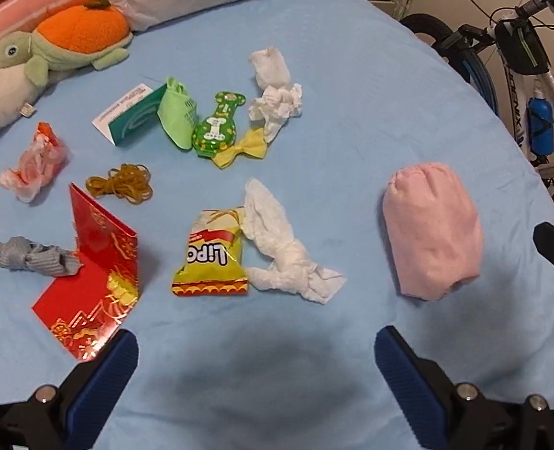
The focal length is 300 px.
Next, the distance between the blue bed at 302,418 and point 227,215. I need it in inches.

Best guess: 7.2in.

I want to know how far the blue bed at 302,418 is from the camera. I need it in inches.

8.0in from the camera.

Report the depth difference of point 278,75 with respect to point 67,419. I need it in inches.

The gap is 9.7in.

How much distance separates the camera from point 491,129? I need it in inches.

Somewhere near 14.2in.

Could you tell me how far apart point 278,75 and point 67,419 really are? I need it in inches.

Close to 13.2in.

Can you tell if point 188,439 is closer to the camera than point 91,102? Write 1 for yes and 0 for no.

1

Compared with point 493,143, is point 227,215 farther from the camera? Write 1 for yes and 0 for no.

0

